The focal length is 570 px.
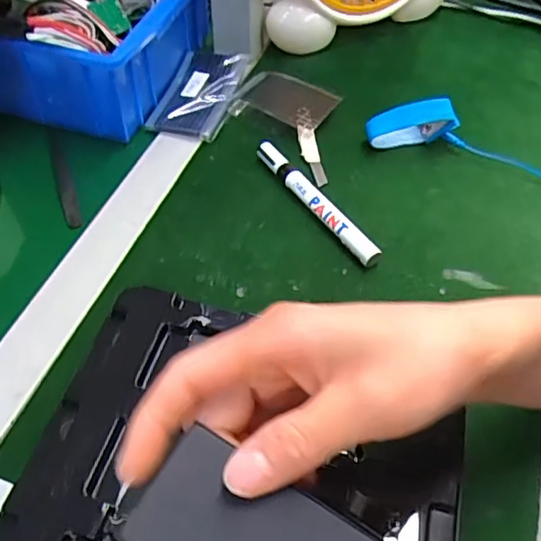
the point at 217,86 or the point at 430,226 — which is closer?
the point at 430,226

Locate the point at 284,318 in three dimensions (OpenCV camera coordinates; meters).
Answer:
(0.005, 0.018, 0.215)

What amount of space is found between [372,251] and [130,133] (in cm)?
23.8

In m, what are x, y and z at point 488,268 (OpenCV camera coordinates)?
(0.157, -0.001, 0.405)

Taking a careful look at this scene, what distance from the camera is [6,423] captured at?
329 mm

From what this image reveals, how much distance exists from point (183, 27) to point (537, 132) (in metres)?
0.34

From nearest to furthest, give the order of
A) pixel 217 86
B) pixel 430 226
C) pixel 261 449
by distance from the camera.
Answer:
pixel 261 449 → pixel 430 226 → pixel 217 86

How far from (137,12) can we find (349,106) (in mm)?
203

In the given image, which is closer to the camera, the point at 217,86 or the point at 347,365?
the point at 347,365

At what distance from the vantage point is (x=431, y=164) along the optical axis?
47.8 centimetres

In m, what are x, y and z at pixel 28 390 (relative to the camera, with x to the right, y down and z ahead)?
(-0.147, 0.073, 0.343)

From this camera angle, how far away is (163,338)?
33.9cm

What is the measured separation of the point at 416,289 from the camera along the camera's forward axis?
0.40 meters

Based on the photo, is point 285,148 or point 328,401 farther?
point 285,148

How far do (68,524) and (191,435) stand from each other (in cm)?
11.2

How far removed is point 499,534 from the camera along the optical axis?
0.30 meters

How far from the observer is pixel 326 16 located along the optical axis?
21.50 inches

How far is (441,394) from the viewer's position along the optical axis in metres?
0.21

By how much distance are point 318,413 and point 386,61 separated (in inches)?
18.33

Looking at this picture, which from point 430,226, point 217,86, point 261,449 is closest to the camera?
point 261,449

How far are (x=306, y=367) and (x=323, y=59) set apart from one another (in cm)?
42.0

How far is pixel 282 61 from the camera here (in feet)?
1.84

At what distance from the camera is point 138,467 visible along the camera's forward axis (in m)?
0.20
